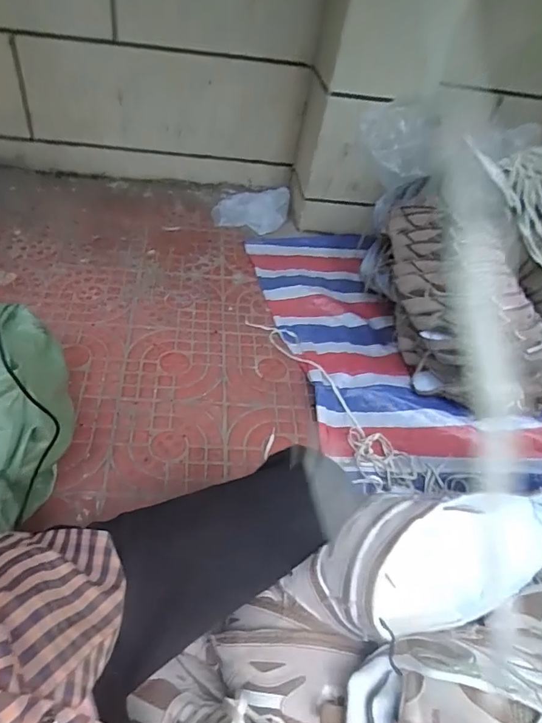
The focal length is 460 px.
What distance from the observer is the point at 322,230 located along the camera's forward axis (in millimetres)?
1580

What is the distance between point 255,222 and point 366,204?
360 mm

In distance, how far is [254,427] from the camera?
40.71 inches

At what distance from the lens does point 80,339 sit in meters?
1.094

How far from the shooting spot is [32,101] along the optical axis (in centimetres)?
147.9

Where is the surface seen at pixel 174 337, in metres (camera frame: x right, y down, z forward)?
(-0.258, -0.060, 1.200)

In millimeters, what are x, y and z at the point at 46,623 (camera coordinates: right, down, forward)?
(-161, 188, 298)

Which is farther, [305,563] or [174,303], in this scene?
[174,303]

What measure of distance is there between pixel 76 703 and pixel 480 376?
101.7cm

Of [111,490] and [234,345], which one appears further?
[234,345]

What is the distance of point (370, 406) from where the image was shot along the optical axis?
113.3cm

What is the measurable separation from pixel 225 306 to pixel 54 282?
0.486 metres

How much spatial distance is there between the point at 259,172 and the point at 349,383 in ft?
2.883

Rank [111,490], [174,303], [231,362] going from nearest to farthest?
[111,490], [231,362], [174,303]

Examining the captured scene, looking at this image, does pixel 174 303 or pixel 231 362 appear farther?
pixel 174 303

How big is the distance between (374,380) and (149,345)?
0.578 meters

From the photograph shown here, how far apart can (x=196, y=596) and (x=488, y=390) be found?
0.869 m

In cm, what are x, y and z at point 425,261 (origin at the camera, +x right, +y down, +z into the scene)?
(33.8, -21.6, 106.9)

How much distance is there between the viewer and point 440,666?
13.92 inches

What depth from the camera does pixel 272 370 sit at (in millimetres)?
1182

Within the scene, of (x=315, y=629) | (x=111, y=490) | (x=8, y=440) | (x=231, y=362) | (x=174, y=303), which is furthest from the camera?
(x=174, y=303)

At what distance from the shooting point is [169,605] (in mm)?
457

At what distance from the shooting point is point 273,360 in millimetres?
1204
